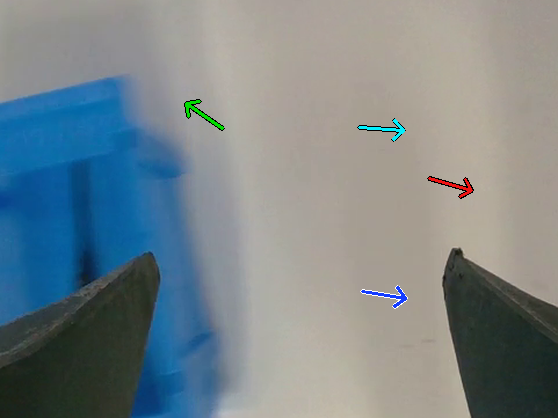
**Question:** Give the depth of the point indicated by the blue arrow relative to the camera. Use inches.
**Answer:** About 14.6 inches.

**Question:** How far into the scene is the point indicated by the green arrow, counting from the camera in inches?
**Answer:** About 15.7 inches.

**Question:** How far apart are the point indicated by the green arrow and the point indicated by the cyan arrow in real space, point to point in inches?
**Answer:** About 6.7 inches.

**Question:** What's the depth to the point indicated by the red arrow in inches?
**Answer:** About 14.6 inches.

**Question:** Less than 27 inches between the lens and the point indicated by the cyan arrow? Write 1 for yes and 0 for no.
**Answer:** 1

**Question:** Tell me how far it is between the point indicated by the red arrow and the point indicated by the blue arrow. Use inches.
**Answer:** About 3.8 inches.

